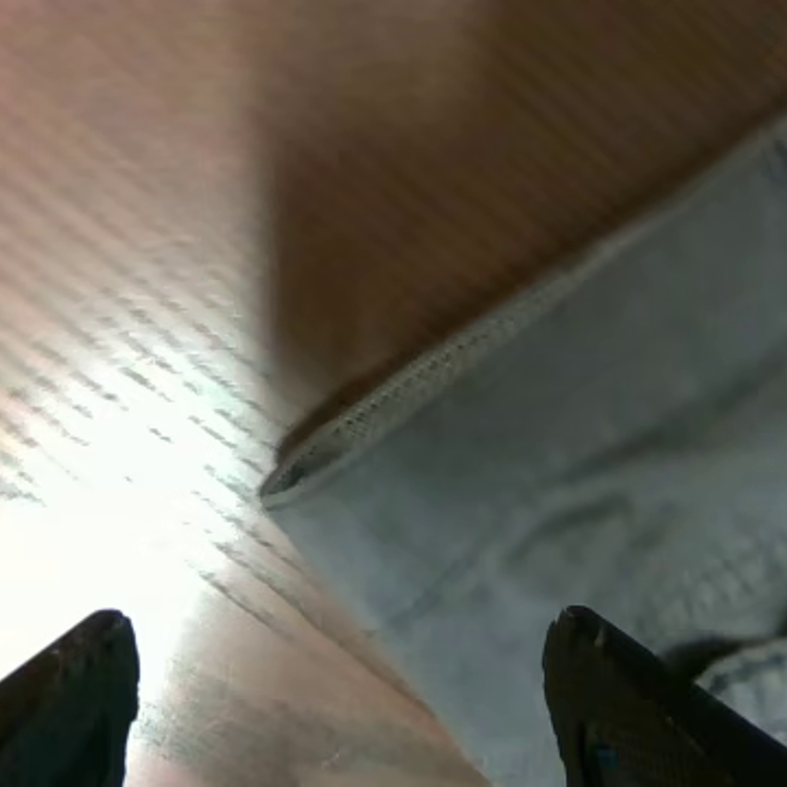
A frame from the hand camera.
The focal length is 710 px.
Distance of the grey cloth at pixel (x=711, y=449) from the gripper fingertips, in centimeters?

11.5

